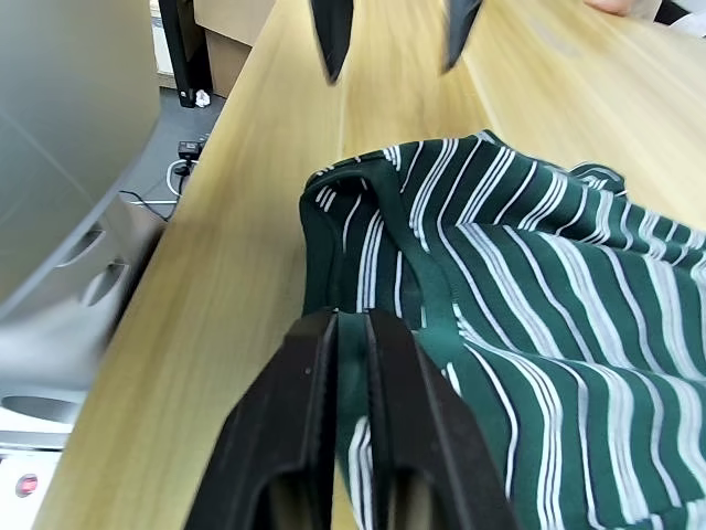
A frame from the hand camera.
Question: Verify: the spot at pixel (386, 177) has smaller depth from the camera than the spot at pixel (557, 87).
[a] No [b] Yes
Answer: b

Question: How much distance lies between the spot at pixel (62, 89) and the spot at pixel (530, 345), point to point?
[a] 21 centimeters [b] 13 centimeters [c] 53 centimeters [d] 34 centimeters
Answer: a

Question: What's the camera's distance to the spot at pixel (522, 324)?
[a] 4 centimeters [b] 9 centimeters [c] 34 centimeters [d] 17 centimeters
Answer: d

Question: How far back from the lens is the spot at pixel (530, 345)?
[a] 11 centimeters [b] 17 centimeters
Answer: b

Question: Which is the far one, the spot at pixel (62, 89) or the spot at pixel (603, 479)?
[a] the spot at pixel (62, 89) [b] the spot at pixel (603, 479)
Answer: b

